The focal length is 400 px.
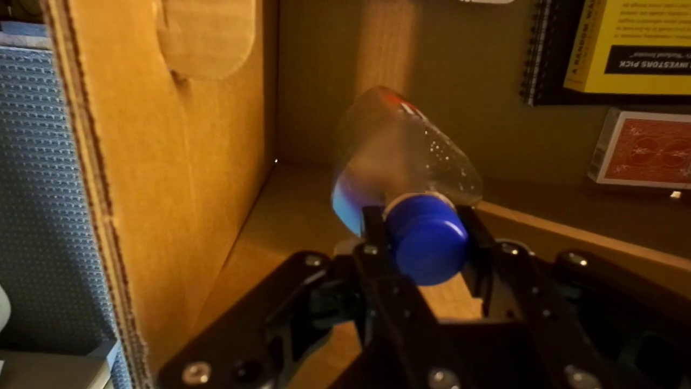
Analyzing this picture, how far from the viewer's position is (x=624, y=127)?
0.332 meters

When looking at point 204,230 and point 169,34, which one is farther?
point 204,230

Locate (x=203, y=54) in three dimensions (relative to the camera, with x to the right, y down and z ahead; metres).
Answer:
(-0.048, -0.047, 0.131)

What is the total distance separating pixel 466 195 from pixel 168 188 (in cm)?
13.1

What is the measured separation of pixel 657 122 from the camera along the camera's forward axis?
12.93 inches

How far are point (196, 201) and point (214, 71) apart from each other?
0.056 meters

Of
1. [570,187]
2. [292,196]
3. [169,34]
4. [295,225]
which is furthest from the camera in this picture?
[570,187]

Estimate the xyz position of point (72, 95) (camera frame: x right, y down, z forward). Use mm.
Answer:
(-62, -22, 89)

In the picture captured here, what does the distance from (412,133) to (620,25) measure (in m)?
0.201

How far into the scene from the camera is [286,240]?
0.242 meters

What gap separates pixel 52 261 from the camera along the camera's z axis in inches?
54.80

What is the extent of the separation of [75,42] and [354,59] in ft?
0.846

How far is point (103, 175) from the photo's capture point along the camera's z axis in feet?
0.322

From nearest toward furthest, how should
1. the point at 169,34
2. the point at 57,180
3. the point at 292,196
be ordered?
the point at 169,34 < the point at 292,196 < the point at 57,180

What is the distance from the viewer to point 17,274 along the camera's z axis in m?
1.409

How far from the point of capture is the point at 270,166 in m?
0.334

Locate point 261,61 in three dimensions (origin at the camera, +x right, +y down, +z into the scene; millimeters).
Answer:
(-58, -90, 265)

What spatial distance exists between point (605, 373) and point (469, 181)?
5.08 inches

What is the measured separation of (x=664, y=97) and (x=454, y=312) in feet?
0.864

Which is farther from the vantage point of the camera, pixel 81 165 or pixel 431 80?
pixel 431 80

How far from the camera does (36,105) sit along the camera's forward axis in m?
1.162

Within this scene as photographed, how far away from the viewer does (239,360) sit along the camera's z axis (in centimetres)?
8.3

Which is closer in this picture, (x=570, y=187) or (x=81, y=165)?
(x=81, y=165)
